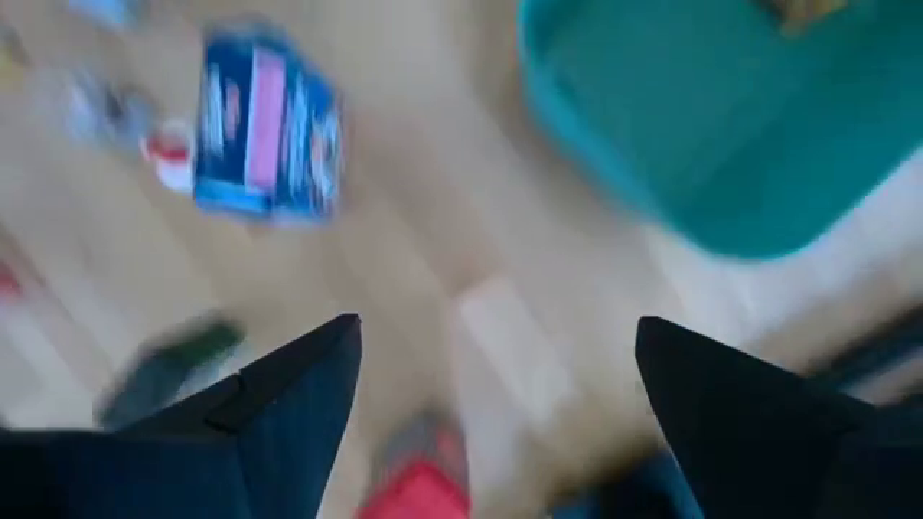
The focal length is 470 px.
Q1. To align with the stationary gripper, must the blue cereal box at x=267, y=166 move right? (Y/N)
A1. Y.

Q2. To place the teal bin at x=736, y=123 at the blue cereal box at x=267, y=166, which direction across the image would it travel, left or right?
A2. left

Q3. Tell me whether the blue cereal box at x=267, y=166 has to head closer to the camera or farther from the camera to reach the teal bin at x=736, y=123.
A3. farther

